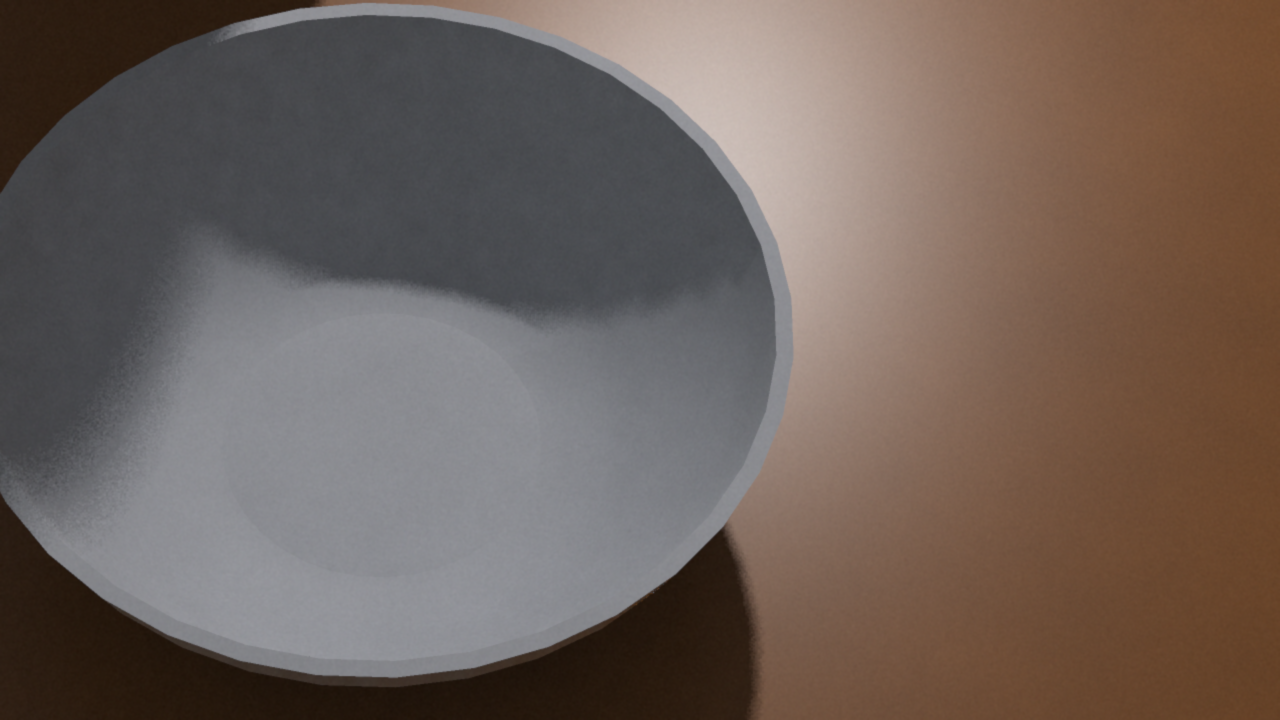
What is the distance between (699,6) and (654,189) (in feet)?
0.266

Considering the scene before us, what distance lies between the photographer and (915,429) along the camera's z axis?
0.546m

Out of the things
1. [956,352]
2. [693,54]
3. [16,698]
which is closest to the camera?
[16,698]

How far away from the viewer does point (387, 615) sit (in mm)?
510

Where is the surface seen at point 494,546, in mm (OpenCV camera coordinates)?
(-26, 34, 521)

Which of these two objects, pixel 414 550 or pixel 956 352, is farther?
pixel 956 352

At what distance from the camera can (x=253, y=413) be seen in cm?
53.4

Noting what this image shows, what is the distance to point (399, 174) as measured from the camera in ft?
1.814

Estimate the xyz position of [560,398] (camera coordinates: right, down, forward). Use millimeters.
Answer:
(-15, 7, 540)

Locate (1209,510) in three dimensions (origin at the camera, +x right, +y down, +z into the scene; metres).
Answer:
(0.106, 0.028, 0.540)

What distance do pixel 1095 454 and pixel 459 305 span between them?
0.123 metres

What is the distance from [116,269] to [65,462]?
0.044 metres

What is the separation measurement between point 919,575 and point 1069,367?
0.188 feet

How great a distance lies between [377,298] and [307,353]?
0.059 ft

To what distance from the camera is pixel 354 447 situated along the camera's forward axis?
0.531m

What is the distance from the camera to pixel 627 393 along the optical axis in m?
0.535

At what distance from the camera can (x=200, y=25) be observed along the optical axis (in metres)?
0.594

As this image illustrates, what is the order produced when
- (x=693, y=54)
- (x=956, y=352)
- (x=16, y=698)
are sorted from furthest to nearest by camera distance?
(x=693, y=54)
(x=956, y=352)
(x=16, y=698)

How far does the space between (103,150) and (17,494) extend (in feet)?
0.262

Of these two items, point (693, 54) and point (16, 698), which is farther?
point (693, 54)

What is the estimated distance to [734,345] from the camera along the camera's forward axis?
518 mm

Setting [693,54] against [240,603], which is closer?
[240,603]

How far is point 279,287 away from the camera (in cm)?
54.9
